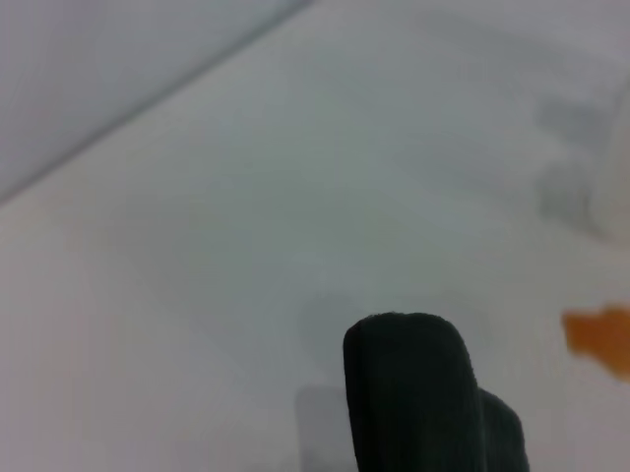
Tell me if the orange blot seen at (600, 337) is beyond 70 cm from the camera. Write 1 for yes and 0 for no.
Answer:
0
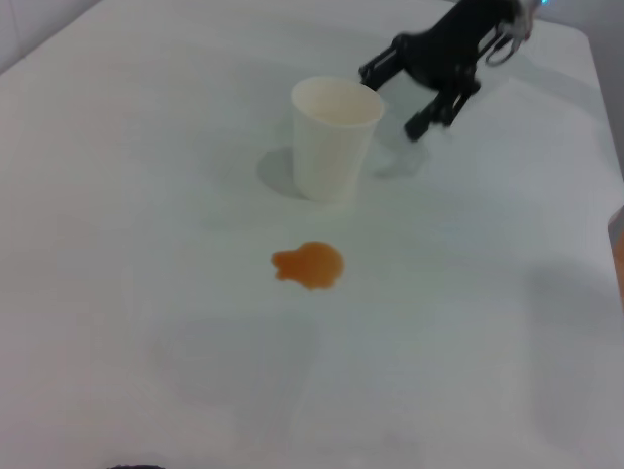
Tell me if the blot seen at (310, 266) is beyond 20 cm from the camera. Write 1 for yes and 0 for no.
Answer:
1
